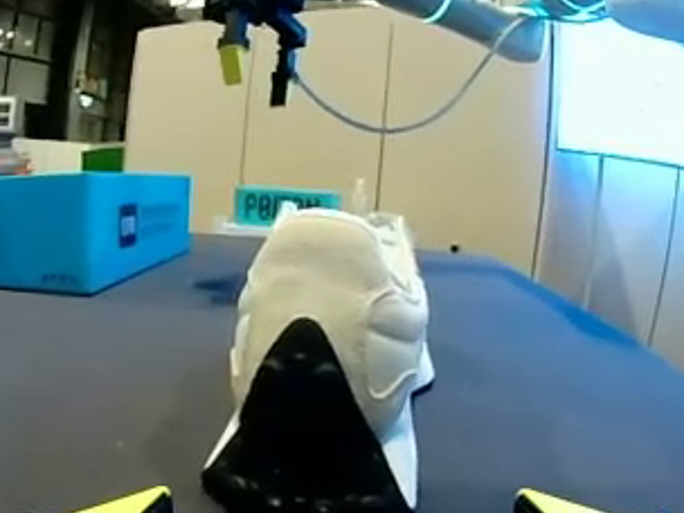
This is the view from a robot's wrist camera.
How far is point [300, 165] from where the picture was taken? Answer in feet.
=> Roughly 8.1 ft from the viewpoint.
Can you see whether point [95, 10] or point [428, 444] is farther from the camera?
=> Looks like point [95, 10].
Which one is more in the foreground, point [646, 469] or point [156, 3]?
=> Point [646, 469] is closer to the camera.
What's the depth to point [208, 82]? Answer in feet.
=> Point [208, 82] sits about 8.3 ft away.
